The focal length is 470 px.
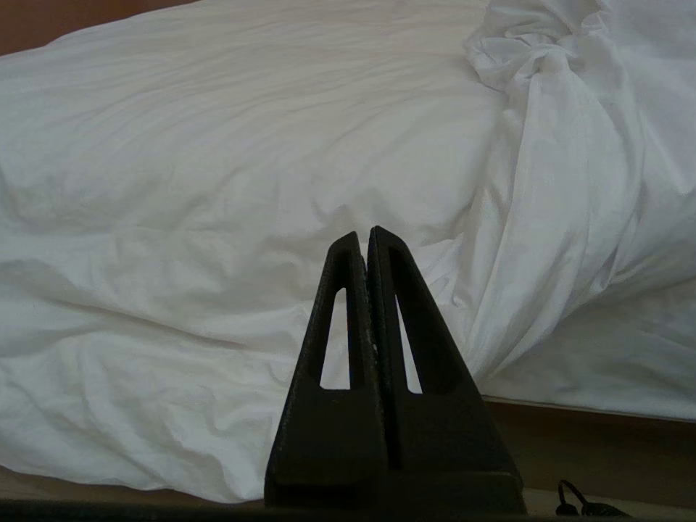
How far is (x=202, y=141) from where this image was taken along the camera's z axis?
1.704 feet

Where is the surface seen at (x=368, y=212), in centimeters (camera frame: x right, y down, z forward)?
(2.0, -4.8, 47.2)

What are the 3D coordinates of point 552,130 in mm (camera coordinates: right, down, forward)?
(179, -114, 420)

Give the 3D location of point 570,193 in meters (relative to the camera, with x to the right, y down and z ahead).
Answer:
(0.178, -0.054, 0.387)

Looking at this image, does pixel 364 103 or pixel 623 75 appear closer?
pixel 623 75

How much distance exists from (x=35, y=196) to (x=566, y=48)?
616mm

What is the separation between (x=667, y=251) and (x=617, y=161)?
0.279 ft

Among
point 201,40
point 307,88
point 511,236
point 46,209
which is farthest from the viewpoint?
point 201,40

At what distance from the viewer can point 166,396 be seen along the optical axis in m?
0.47

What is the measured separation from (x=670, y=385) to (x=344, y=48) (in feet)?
2.36

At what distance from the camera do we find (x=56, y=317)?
51.6 centimetres

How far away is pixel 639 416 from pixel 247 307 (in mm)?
458

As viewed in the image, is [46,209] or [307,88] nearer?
[46,209]

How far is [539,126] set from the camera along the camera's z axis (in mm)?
425

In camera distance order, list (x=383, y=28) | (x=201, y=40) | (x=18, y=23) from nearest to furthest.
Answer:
1. (x=201, y=40)
2. (x=383, y=28)
3. (x=18, y=23)

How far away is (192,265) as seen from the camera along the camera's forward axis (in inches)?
19.24

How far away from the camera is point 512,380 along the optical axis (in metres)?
0.55

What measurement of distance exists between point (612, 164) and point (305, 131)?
0.997ft

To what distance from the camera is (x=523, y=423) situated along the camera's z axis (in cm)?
58.6

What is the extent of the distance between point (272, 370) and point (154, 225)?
19.9cm

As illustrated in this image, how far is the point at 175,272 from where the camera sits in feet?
1.61

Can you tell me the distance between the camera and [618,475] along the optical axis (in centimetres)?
63.7

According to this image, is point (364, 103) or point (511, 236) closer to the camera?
point (511, 236)
